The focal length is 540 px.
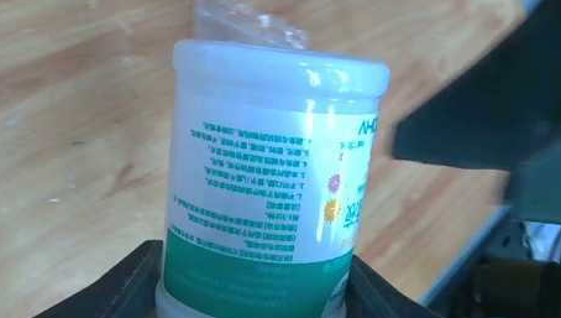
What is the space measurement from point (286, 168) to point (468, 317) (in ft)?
1.374

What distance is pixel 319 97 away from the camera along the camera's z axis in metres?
0.097

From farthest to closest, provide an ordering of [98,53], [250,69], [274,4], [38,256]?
[274,4] > [98,53] > [38,256] > [250,69]

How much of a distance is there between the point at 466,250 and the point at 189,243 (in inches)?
16.88

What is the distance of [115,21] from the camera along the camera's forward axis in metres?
0.276

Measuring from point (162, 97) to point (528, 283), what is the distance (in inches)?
13.02

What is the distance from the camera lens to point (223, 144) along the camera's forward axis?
99mm

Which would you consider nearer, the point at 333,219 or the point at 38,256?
the point at 333,219

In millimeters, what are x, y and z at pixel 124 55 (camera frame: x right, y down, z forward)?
(-82, -54, 277)

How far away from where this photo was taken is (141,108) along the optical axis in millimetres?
281

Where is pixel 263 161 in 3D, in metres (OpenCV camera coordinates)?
(-0.003, 0.001, 0.098)

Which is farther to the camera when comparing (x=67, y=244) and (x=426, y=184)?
(x=426, y=184)

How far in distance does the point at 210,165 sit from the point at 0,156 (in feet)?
0.564

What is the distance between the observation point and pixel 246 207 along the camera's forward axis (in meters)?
0.101

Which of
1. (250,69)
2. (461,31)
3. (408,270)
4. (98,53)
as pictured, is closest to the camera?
(250,69)

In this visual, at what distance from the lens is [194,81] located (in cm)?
10.1

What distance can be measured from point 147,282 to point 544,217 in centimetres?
8.6

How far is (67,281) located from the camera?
246 mm

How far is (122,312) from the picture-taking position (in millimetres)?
93

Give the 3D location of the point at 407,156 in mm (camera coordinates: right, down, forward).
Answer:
(44, -1, 192)

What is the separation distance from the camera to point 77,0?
263 millimetres

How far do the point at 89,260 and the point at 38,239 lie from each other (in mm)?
27
